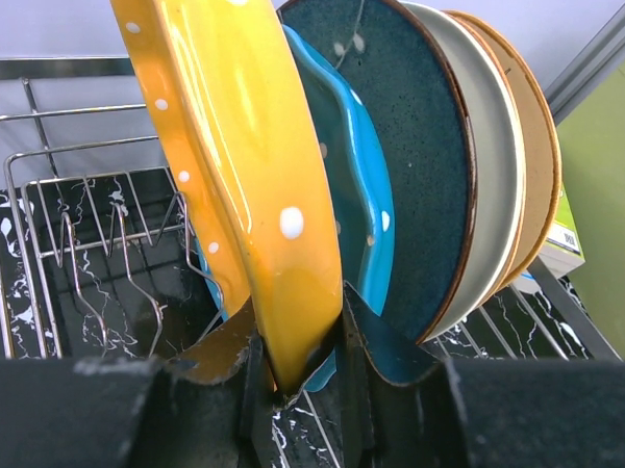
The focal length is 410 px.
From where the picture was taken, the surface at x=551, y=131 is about 0.207 m away.
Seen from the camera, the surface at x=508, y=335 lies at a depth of 0.378 m.
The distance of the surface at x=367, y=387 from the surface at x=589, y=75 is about 0.625 m.
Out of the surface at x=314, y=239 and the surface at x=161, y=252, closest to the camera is the surface at x=314, y=239.
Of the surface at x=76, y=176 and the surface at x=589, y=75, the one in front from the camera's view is the surface at x=76, y=176.
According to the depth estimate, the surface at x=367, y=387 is 0.071 m from the camera.
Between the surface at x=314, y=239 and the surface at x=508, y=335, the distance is 0.350 m.
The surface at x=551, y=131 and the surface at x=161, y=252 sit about 0.273 m from each other.
